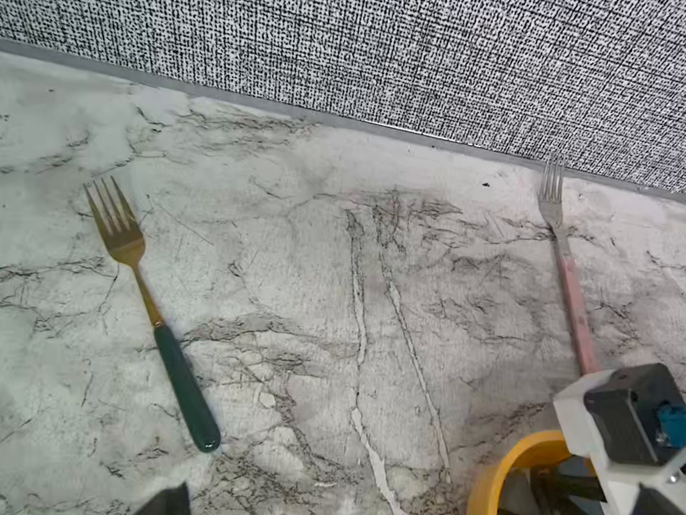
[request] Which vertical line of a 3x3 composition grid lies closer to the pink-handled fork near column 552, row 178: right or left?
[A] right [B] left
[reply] A
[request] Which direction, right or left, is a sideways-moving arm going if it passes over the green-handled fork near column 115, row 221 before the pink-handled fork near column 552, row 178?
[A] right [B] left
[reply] A
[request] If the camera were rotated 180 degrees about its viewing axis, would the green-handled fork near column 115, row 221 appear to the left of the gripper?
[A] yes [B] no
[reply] B
